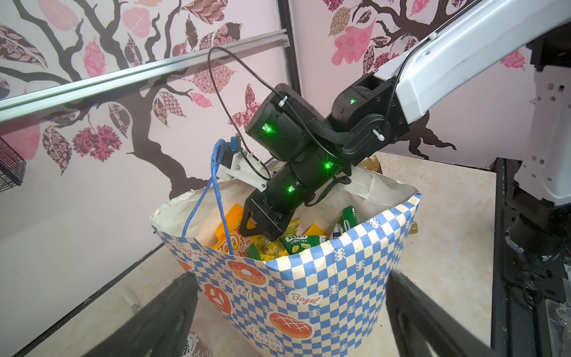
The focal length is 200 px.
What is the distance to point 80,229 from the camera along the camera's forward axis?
1.596 ft

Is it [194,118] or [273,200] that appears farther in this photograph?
[194,118]

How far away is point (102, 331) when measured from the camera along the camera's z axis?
42.9cm

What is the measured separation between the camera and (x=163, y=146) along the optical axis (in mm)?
594

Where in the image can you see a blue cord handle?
(213,181)

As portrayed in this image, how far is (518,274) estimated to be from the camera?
14.01 inches

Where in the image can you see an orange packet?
(231, 216)

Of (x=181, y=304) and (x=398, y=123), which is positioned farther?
(x=398, y=123)

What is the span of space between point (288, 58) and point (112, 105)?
25.82 inches

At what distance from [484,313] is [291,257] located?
39.5cm

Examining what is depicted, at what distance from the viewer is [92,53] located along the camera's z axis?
17.33 inches

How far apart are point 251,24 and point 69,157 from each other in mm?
643

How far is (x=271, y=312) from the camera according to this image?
0.190 m

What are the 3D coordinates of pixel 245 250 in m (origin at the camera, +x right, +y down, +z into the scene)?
(-0.074, 0.128, 0.341)

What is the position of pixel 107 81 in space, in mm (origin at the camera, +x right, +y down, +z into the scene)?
(-406, -185, 446)

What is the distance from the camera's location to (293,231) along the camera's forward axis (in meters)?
0.408

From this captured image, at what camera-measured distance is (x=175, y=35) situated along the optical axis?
55.2cm

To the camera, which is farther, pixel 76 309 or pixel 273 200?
pixel 76 309

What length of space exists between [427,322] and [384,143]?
17.5 cm
